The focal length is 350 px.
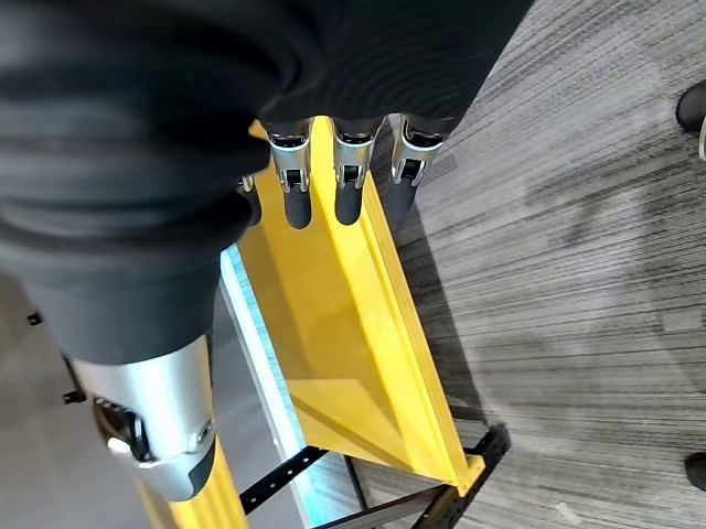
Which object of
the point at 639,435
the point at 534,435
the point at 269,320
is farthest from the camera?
the point at 269,320

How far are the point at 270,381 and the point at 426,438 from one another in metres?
0.596

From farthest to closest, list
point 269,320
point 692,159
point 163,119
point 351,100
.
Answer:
point 269,320, point 692,159, point 351,100, point 163,119

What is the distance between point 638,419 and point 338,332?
17.44 inches

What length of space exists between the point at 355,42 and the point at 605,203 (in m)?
0.528

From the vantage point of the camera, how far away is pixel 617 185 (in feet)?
1.456

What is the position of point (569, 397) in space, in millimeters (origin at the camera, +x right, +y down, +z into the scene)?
(354, 176, 529)

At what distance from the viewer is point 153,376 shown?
6.5 cm

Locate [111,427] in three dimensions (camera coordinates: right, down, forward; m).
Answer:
(-0.045, 0.029, 0.070)

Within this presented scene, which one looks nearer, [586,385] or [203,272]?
[203,272]

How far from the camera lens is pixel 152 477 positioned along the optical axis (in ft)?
0.255

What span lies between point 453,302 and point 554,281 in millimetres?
153

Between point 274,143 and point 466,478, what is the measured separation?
22.27 inches

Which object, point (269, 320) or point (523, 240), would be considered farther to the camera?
point (269, 320)

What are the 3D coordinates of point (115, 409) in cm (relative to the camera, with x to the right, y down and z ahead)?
(-4.3, 2.5, 6.8)

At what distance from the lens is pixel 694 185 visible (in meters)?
0.399

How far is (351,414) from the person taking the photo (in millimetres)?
631

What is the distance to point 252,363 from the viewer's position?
1026mm

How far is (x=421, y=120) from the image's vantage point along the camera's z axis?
11.0cm

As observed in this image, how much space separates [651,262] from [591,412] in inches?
9.14

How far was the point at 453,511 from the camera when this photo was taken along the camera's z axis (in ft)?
1.650

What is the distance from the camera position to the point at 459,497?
1.692 ft

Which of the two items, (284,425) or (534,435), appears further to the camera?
(284,425)
